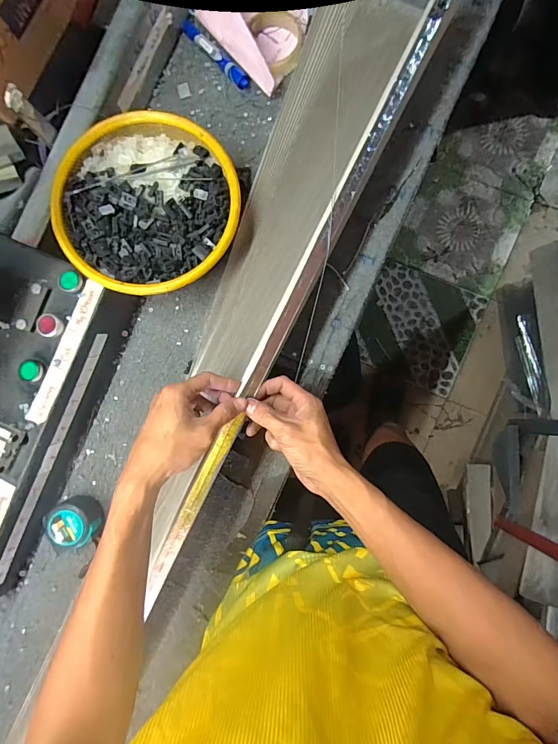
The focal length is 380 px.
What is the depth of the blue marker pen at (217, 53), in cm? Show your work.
Edge pixels: (183, 22), (249, 88)
True size across the line of sight: about 13.9 cm
Size in the image = sqrt((249 - 183)^2 + (88 - 22)^2) = 93 px
Distance from the camera = focal length * true size / size in the image = 380 * 13.9 / 93 = 56.8 cm
